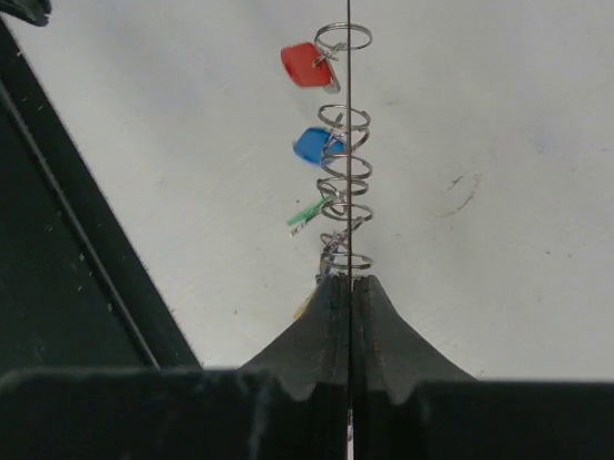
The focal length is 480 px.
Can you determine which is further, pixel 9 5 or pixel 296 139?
pixel 296 139

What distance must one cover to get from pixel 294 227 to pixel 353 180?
5.7 centimetres

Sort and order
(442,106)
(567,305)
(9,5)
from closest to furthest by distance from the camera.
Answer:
(9,5)
(567,305)
(442,106)

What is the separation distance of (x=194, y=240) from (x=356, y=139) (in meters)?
0.145

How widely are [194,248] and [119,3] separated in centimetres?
21.6

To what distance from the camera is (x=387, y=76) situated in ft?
1.231

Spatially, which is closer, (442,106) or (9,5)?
(9,5)

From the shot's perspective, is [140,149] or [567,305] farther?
[140,149]

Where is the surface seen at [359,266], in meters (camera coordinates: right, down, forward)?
(0.040, 0.027, 0.356)

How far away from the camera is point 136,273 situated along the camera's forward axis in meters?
0.379

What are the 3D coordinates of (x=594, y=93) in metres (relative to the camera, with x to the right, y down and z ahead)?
(0.225, -0.108, 0.354)

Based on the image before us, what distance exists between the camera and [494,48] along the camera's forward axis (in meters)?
0.369

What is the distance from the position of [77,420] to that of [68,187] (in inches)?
15.86

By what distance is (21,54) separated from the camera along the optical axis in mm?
417

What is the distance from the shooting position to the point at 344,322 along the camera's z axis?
10.2 centimetres

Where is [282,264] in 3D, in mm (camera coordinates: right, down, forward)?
(-17, 26, 364)

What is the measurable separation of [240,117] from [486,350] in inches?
10.13

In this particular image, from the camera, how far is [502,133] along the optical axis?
0.358 metres

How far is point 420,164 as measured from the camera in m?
0.362

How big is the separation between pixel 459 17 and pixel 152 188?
28.0 cm

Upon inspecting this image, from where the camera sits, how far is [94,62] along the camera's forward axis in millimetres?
406

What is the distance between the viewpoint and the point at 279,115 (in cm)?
38.1

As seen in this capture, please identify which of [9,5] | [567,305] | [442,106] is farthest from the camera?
[442,106]
